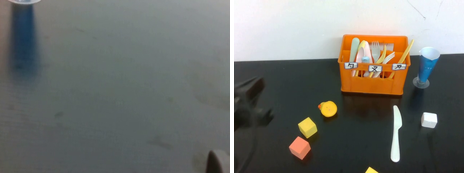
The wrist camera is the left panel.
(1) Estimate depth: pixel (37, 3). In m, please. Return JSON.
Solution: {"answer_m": 0.415}
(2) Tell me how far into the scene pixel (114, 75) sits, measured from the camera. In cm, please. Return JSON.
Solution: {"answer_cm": 32.1}
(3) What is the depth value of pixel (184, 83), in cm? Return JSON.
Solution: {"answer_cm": 33.2}
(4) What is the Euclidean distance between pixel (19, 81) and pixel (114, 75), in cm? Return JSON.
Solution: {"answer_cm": 9.3}
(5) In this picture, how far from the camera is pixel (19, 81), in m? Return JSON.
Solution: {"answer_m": 0.288}
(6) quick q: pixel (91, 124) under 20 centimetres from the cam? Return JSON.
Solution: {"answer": false}
